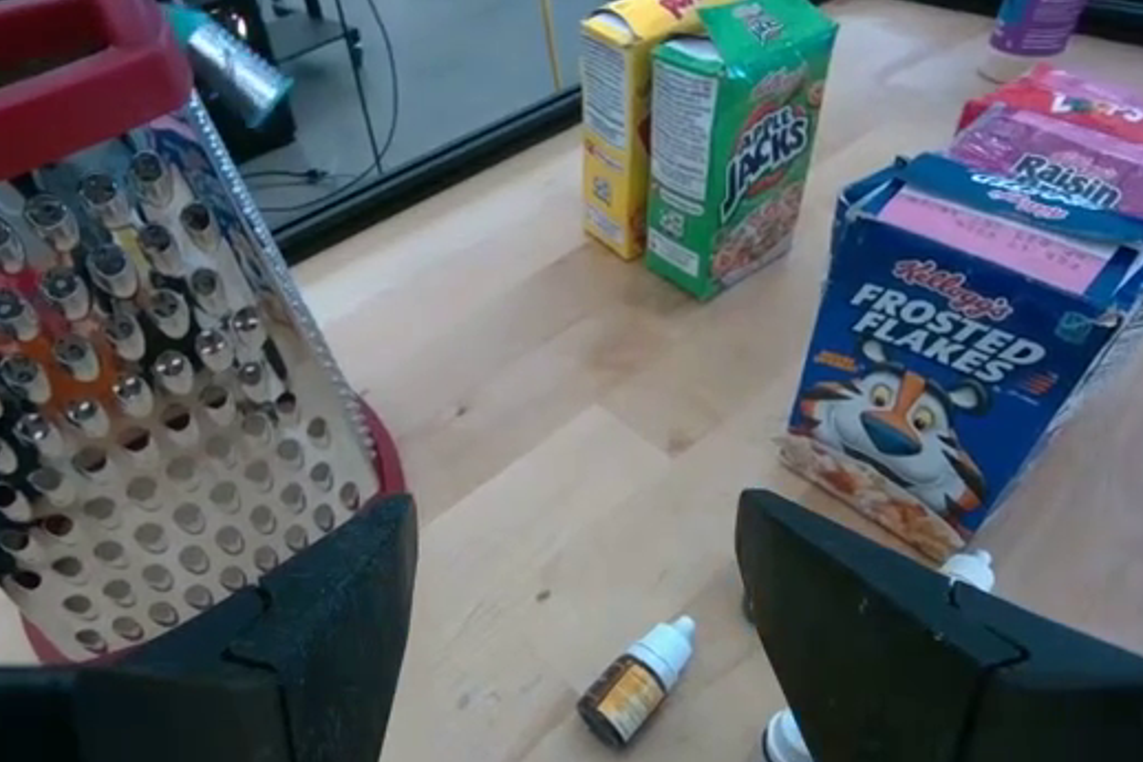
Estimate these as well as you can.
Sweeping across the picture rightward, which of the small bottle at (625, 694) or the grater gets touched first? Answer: The grater
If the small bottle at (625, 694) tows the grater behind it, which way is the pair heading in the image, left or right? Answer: Right
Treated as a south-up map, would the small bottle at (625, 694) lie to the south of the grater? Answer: No
